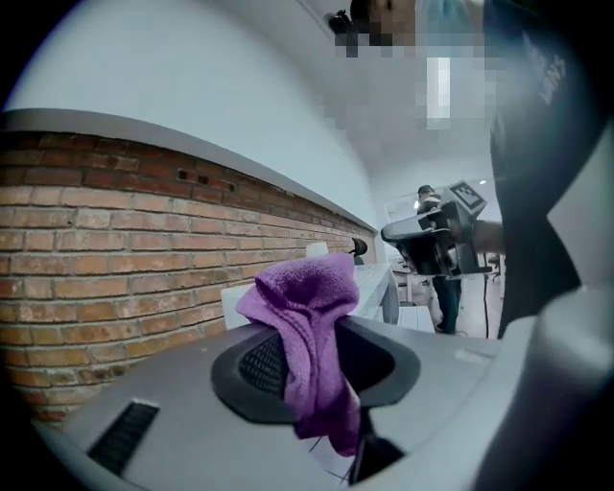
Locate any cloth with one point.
(312, 326)
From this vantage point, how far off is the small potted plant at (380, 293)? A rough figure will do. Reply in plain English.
This image doesn't seem to have a small potted plant in it.
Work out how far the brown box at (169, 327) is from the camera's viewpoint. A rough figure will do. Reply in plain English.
I don't see any brown box in this image.
